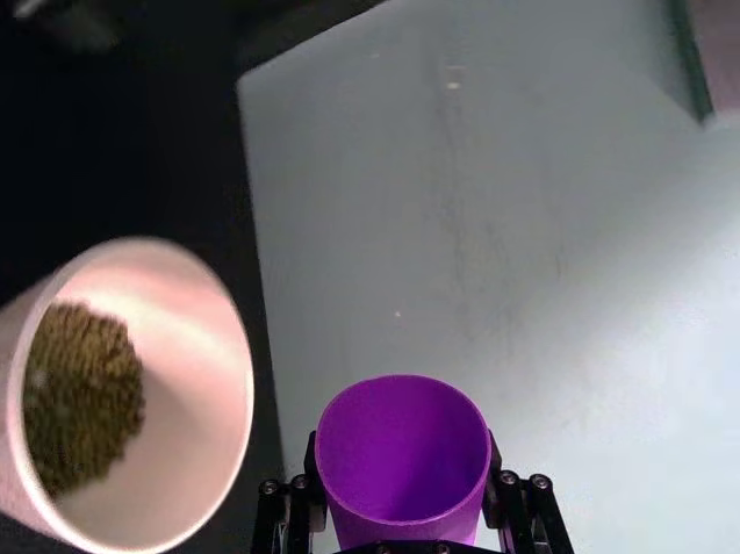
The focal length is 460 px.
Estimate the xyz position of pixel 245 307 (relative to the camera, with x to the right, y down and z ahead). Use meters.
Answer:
(-0.106, 0.026, 0.391)

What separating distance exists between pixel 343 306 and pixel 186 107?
407mm

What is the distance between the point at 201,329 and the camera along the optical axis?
0.25 metres

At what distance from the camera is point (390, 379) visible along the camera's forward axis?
0.16 meters

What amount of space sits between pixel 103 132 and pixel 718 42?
696 millimetres

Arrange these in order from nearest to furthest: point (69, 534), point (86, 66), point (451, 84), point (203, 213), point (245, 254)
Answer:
point (69, 534)
point (86, 66)
point (203, 213)
point (245, 254)
point (451, 84)

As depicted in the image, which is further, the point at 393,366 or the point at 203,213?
the point at 393,366

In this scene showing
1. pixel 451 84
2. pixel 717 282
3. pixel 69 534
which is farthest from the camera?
pixel 451 84

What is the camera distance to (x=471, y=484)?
0.487ft

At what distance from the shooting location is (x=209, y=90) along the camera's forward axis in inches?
15.65

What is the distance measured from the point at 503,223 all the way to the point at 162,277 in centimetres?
51.6

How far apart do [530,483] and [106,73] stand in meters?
0.33

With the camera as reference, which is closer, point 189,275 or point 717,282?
point 189,275

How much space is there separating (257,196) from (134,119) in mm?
462

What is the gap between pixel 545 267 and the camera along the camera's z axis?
0.62 meters

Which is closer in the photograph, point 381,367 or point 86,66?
point 86,66

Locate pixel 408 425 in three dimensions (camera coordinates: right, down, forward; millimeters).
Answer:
(13, 52, 159)

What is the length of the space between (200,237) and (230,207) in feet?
0.18

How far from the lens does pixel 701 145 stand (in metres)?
0.58

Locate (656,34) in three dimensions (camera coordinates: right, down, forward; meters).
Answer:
(0.378, -0.320, 0.599)

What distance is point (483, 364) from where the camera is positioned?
643 mm

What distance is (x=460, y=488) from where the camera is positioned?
15.3cm

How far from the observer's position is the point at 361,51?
2.383 ft
